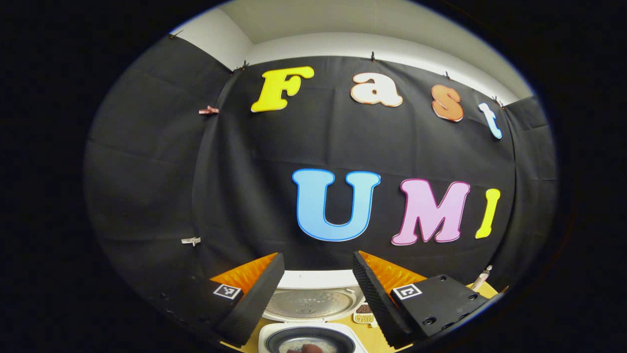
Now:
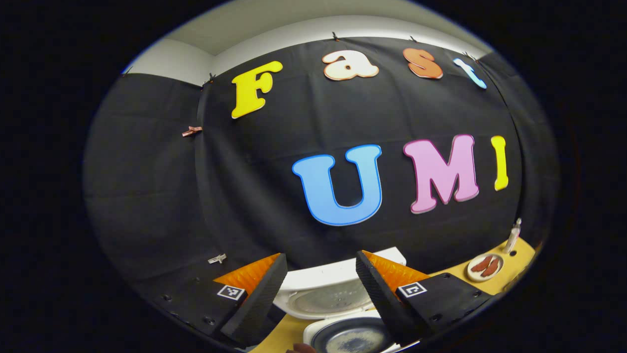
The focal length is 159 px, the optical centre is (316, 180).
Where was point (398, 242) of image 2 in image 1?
hidden
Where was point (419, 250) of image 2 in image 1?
hidden
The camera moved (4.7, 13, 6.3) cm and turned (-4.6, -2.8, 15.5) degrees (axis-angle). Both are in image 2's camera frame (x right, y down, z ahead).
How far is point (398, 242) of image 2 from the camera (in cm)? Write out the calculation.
In image 1: hidden, so can't triangulate
Estimated depth ~ 46.0 cm
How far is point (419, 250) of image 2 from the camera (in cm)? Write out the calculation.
In image 1: hidden, so can't triangulate
Estimated depth ~ 43.9 cm
